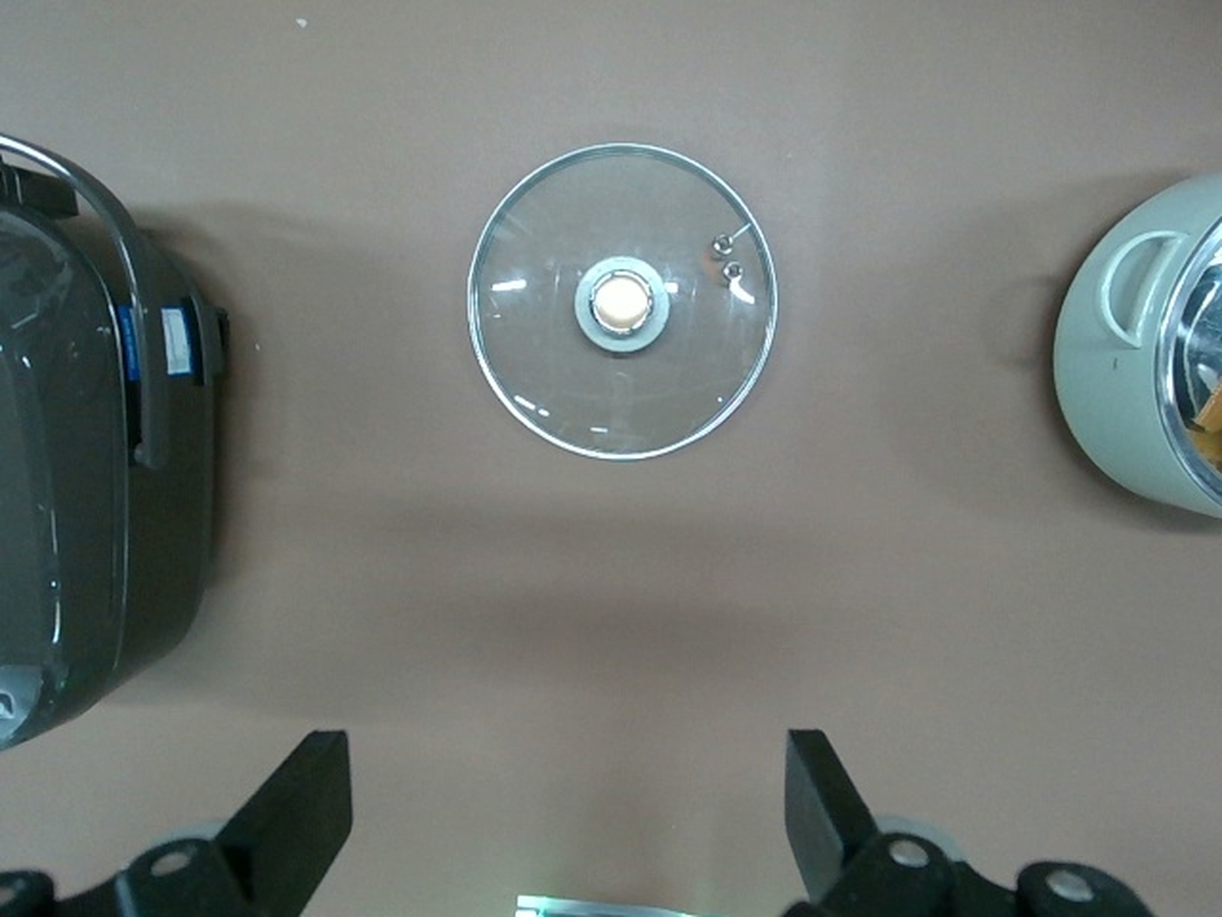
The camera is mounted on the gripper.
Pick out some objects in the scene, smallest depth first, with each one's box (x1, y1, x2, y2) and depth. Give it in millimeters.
1. black rice cooker: [0, 136, 225, 749], 442 mm
2. glass pot lid: [468, 143, 777, 460], 520 mm

